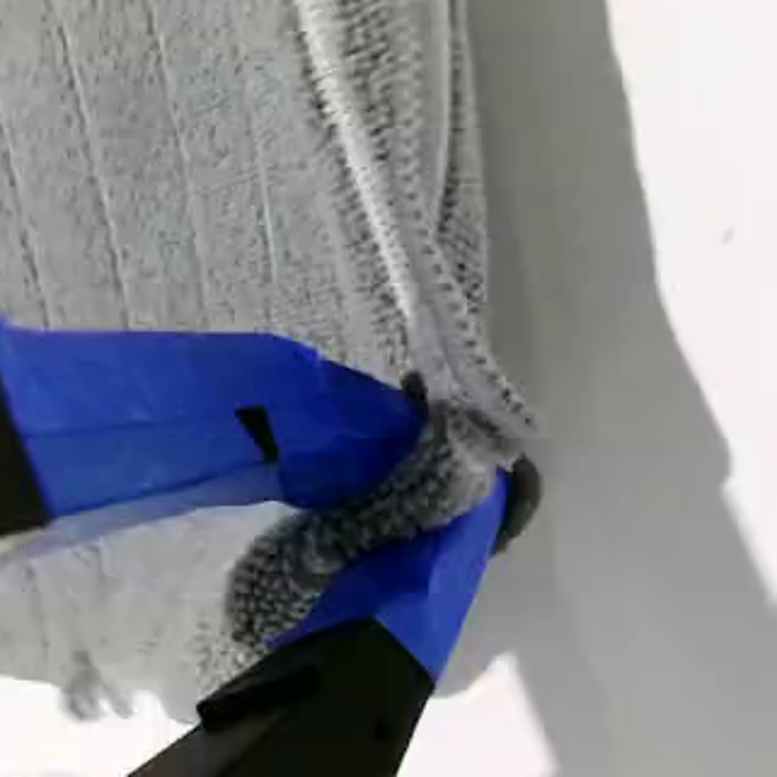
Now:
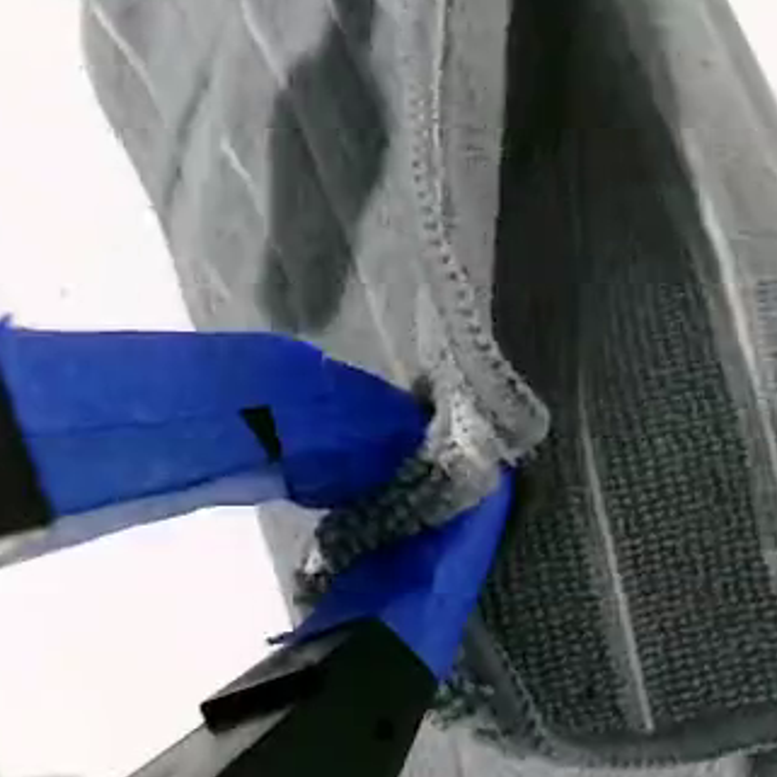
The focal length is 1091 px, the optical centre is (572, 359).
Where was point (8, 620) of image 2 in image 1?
out of view
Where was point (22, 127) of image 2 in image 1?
out of view
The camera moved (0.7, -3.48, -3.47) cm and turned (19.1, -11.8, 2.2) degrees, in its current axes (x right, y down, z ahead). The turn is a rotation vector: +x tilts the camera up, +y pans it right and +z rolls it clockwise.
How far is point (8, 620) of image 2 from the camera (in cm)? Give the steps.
Match in image 1: out of view, so can't triangulate
Depth ≈ 38.0 cm
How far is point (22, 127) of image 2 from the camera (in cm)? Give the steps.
Match in image 1: out of view, so can't triangulate
Depth ≈ 39.3 cm
